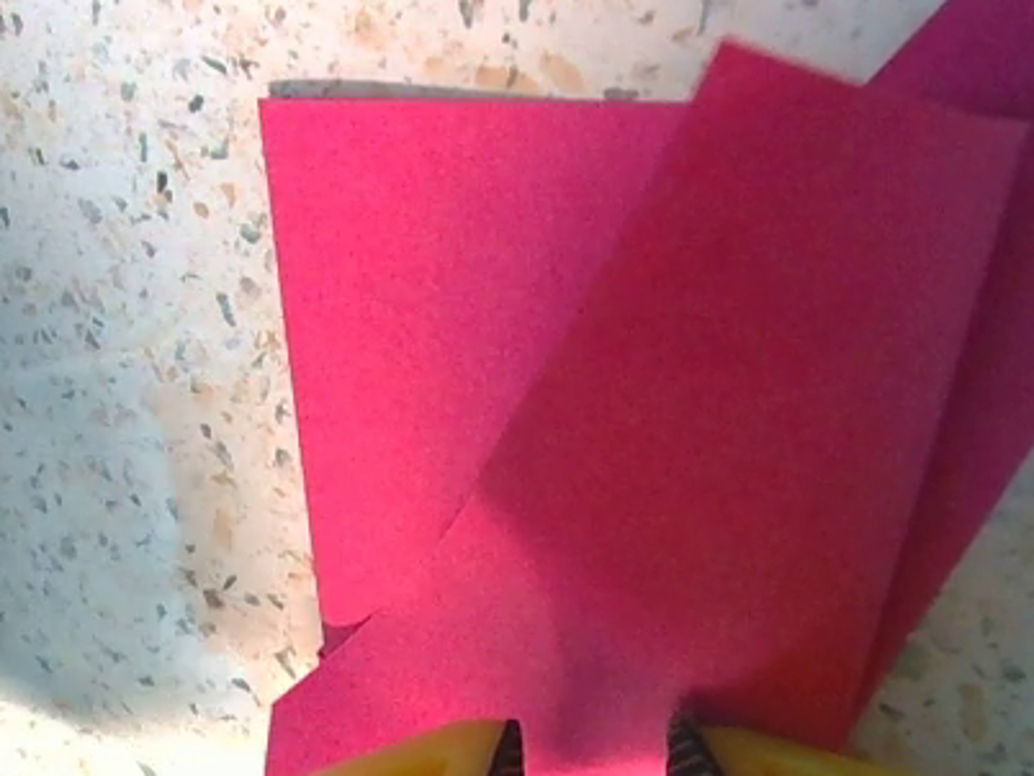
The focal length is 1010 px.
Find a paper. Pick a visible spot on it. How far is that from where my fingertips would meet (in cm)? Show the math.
Where the fingertips would meet: pixel (605, 769), depth ≈ 9.3 cm
Paper: pixel (641, 366), depth ≈ 7.9 cm
Forward = object depth - fingertip depth = 7.9 - 9.3 = -1.4 cm
Right of the fingertips ≈ 0.3 cm
Down from the fingertips ≈ -3.7 cm
Straight-line distance = sqrt(forward^2 + right^2 + down^2) = sqrt((-1.4)^2 + 0.3^2 + (-3.7)^2) = 4.0 cm
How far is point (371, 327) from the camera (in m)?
0.093
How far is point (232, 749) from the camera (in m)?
0.132
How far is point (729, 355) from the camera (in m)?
0.075
